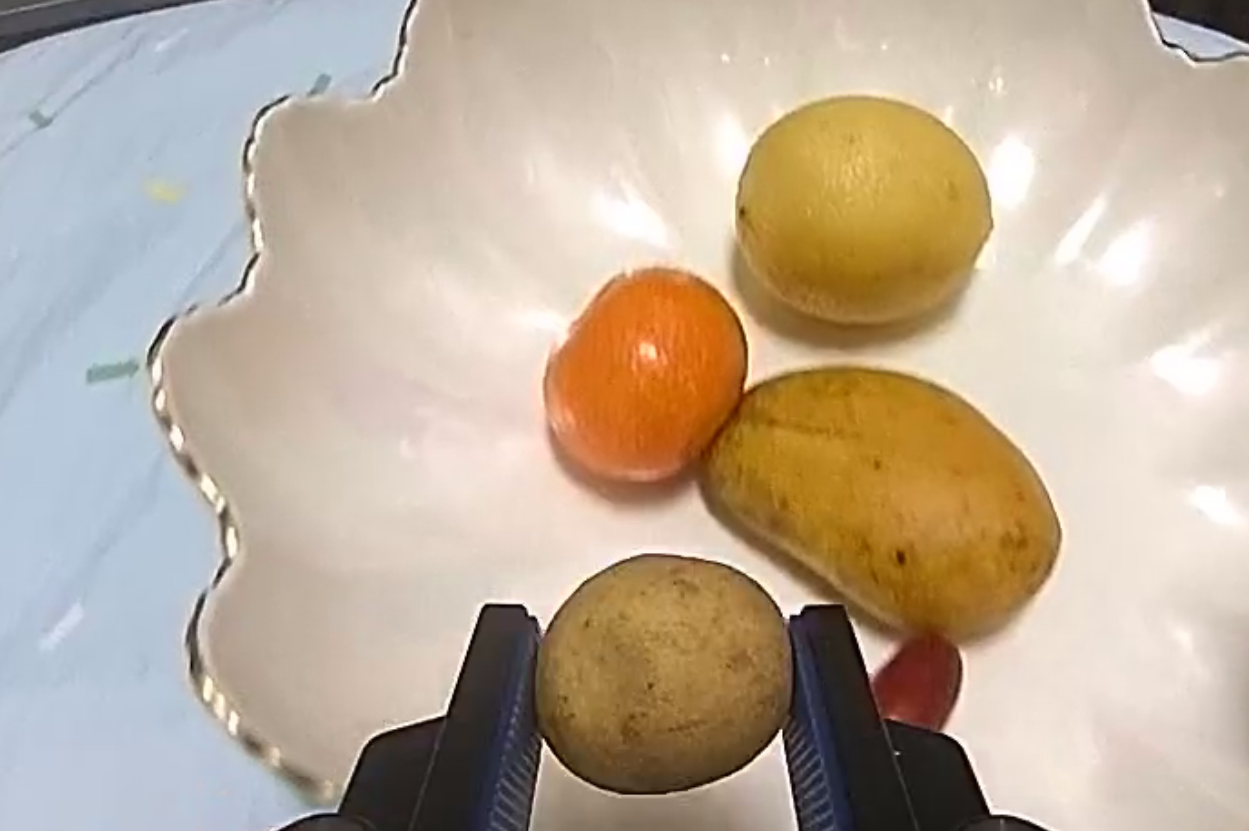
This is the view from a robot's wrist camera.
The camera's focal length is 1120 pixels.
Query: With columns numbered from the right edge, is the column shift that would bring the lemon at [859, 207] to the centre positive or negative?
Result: positive
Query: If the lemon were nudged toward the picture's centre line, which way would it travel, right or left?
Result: left
